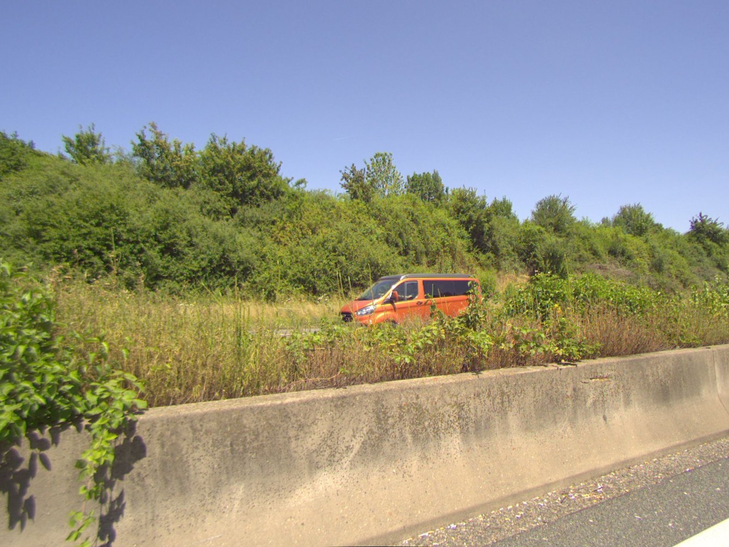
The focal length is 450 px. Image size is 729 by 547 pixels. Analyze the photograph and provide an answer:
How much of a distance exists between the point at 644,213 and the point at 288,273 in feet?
147

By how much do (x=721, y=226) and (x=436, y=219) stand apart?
4196cm

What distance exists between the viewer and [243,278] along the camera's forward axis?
79.5 ft

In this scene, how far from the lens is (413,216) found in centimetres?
3302

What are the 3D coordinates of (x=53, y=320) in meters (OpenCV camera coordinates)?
(-1.45, 0.21, 2.16)

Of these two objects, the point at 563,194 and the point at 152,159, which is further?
the point at 563,194

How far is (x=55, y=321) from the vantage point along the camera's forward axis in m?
2.47

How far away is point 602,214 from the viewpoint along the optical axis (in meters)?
54.5

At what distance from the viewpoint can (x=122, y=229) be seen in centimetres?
2149

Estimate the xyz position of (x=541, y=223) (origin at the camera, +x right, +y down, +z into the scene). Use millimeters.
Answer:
(15232, -4141, 37972)

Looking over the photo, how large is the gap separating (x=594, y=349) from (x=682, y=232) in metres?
63.2

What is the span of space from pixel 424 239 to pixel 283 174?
11.1 meters

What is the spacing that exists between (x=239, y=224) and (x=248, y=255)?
3.08 meters

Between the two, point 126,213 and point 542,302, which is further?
point 126,213

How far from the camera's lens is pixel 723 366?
4755 millimetres

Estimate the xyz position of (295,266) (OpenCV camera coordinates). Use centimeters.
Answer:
(-385, -35, 2530)

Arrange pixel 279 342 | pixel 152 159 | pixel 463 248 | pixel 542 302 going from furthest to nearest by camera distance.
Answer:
pixel 463 248, pixel 152 159, pixel 279 342, pixel 542 302

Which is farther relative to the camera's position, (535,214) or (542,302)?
(535,214)

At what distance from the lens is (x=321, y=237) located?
26.8 m

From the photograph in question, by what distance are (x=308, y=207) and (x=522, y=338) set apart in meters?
26.0

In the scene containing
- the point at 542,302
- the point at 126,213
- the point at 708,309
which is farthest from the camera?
the point at 126,213

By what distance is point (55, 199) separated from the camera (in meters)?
21.4

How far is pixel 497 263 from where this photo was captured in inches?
1483
